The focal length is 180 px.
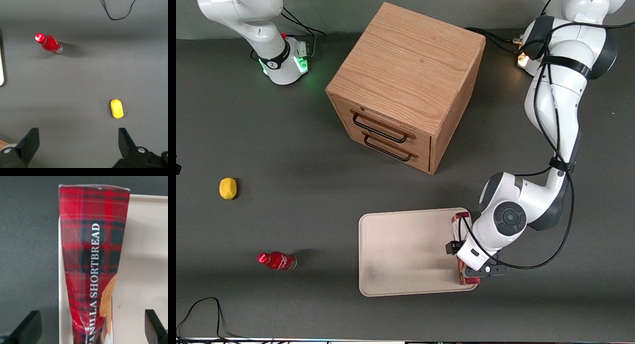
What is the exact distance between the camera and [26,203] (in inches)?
7.92

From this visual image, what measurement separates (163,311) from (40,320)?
0.145 meters

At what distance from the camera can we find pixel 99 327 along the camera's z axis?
0.379 feet

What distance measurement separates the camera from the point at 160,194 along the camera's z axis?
0.201m

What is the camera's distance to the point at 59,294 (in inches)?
8.26

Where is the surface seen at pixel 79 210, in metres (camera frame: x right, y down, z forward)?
(-0.002, -0.027, 0.098)

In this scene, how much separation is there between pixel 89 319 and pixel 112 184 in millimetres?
154

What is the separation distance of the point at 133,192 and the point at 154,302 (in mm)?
133

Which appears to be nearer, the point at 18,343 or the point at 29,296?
the point at 18,343

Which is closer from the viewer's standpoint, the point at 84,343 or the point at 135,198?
the point at 84,343

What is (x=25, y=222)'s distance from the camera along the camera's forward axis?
20.3cm

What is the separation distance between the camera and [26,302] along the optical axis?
212 millimetres

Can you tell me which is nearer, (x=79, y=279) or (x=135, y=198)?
(x=79, y=279)

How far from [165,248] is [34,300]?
0.164 m

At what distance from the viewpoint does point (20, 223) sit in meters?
0.203

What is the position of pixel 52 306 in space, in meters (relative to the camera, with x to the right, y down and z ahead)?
(-0.035, 0.053, 0.213)

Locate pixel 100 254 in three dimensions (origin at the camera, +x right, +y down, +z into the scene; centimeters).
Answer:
(0.9, -0.3, 10.2)

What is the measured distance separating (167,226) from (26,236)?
0.530 ft

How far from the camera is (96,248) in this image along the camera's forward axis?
0.102m

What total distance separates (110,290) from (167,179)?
0.547 feet

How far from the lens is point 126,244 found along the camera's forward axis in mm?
204
